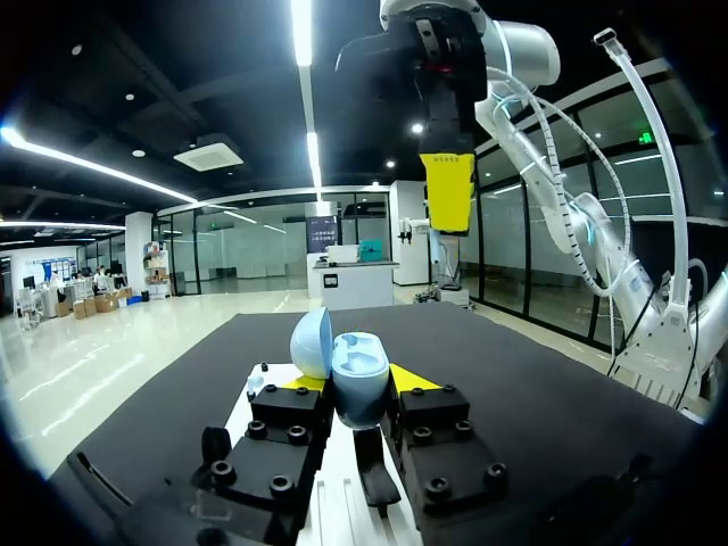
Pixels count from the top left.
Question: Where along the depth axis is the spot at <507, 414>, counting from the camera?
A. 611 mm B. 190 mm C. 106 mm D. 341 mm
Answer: B.

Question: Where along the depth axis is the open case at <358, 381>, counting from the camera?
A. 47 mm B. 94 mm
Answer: B.

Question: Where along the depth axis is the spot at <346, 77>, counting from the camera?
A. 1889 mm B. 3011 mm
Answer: A.

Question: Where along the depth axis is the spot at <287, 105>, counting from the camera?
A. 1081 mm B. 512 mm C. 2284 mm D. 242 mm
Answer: C.

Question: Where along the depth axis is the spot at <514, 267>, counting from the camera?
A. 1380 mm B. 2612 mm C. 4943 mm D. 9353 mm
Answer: B.

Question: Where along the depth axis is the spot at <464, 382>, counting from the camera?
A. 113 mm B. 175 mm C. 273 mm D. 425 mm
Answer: C.

